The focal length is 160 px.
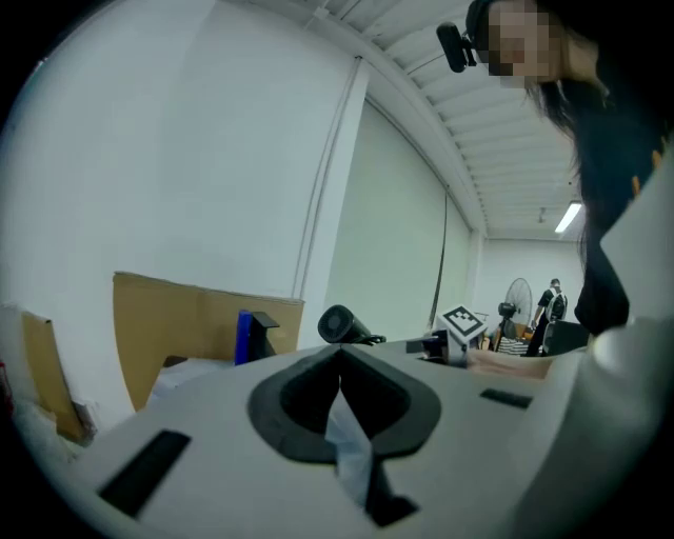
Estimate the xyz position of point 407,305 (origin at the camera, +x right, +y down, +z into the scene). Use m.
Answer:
(0.629, 0.348, 1.378)

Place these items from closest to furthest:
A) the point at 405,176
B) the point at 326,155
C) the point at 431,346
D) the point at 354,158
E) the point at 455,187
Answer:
the point at 431,346 < the point at 326,155 < the point at 354,158 < the point at 405,176 < the point at 455,187

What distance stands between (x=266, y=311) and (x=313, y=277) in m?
0.192

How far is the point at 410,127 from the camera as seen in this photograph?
1.151 metres

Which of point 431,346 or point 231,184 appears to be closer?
point 431,346

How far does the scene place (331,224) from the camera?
58.3 cm

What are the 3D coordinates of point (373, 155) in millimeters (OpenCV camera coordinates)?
(249, -813, 989)

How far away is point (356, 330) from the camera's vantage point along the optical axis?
10.29 inches

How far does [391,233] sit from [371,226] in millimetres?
221

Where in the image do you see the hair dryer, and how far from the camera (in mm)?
(339,324), 265 mm

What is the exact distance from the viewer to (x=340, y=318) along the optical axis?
27.0cm

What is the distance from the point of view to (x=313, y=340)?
57.1 centimetres

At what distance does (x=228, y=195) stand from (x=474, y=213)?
11.831ft

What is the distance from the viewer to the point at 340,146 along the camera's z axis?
58.2 centimetres

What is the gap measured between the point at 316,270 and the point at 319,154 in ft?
1.545

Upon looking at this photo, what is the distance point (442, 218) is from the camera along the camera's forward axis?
5.839 ft

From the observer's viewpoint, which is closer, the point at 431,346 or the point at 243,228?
the point at 431,346

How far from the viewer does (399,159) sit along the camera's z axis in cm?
117.1
